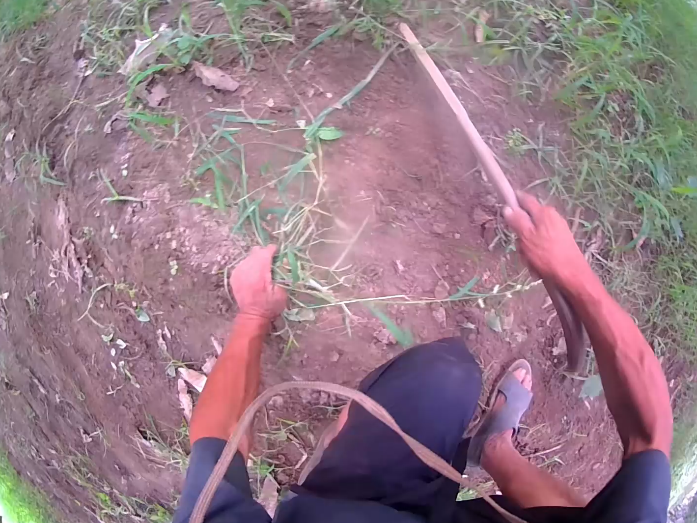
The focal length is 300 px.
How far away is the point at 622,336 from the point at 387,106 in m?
0.49

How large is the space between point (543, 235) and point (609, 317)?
0.12 metres

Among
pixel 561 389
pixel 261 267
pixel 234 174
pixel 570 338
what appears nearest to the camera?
pixel 570 338

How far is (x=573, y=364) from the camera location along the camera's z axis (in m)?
0.30

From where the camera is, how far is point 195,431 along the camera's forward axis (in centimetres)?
28.0

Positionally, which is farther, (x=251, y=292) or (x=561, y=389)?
(x=561, y=389)

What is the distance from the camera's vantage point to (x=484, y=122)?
489 millimetres

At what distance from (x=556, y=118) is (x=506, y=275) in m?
0.39

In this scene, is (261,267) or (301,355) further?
(301,355)

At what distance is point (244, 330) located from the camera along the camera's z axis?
17.35 inches

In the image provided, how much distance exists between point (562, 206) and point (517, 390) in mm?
418

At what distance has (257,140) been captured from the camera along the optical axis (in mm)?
500

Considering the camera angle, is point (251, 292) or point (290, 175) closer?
point (290, 175)

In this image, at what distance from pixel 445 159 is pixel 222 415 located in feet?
1.75

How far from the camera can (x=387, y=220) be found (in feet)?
1.68

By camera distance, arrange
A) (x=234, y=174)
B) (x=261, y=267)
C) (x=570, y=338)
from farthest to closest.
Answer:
(x=234, y=174) → (x=261, y=267) → (x=570, y=338)

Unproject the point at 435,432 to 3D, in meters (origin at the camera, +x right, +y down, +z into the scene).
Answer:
(0.105, 0.209, 0.317)

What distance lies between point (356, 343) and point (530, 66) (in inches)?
27.30

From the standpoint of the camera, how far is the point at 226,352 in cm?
39.7

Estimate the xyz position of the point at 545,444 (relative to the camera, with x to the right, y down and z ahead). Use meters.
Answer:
(0.561, 0.527, 0.613)

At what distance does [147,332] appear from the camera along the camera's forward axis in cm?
57.1

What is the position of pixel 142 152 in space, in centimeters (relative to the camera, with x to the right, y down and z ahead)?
(-40.4, -21.1, 46.4)

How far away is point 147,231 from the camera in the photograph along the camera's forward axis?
1.496ft
